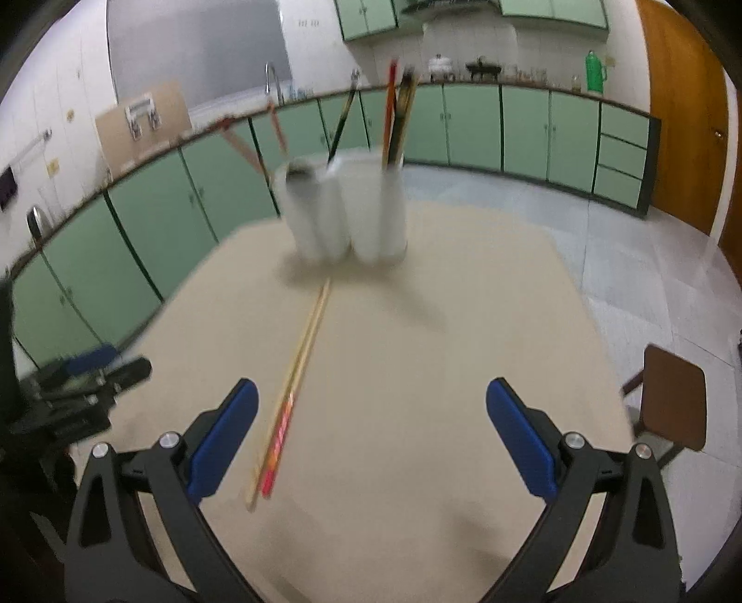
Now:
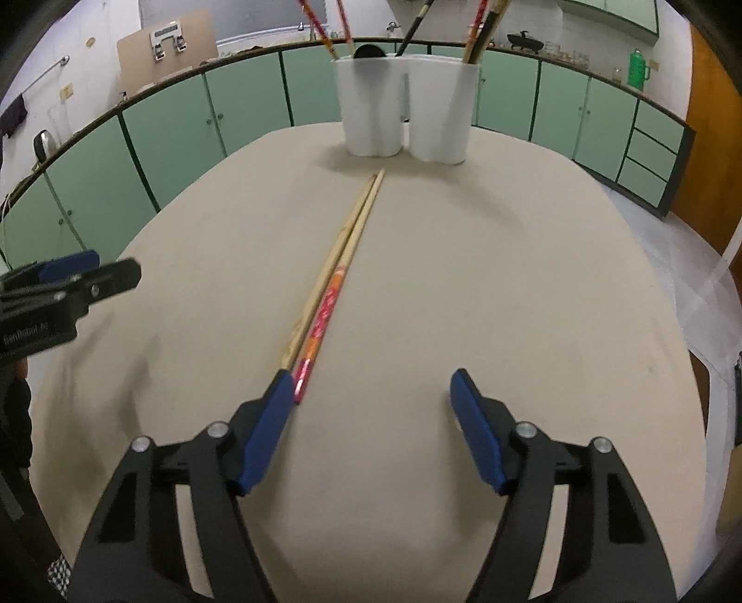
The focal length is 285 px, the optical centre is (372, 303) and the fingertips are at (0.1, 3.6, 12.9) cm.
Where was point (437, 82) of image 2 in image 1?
[364, 193]
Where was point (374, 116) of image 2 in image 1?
[316, 228]
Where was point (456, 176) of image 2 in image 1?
[394, 275]
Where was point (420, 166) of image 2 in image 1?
[363, 269]
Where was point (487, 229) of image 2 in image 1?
[411, 338]
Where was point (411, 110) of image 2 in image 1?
[347, 217]
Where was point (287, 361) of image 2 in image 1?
[258, 472]
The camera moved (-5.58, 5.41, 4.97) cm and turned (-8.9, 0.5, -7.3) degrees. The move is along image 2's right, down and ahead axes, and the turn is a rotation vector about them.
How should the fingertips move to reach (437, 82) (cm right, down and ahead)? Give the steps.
Match in image 1: (364, 193)
Lens distortion: too large to triangulate
Depth ≈ 20.7 cm
Right of the camera ≈ 6.2 cm
Down from the camera ≈ -21.2 cm
Offset = (right, down, depth) - fingertips = (6.2, -21.2, 20.7) - (0.1, 3.6, 12.9) = (6.1, -24.8, 7.8) cm
Between the fingers? no
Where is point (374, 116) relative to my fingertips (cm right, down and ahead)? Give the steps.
Match in image 1: (316, 228)
Lens distortion: too large to triangulate
Depth ≈ 25.5 cm
Right of the camera ≈ 0.2 cm
Down from the camera ≈ -19.9 cm
Offset = (right, down, depth) - fingertips = (0.2, -19.9, 25.5) - (0.1, 3.6, 12.9) = (0.1, -23.5, 12.6) cm
Between the fingers? no
